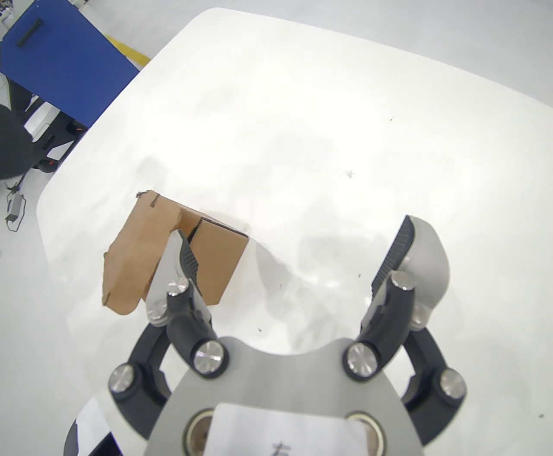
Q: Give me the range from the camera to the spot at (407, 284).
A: That's 7 centimetres.
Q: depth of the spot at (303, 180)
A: Close to 24 centimetres.
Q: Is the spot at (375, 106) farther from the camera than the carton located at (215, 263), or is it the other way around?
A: The spot at (375, 106) is further.
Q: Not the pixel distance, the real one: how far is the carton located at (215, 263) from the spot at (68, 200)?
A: Around 40 centimetres.
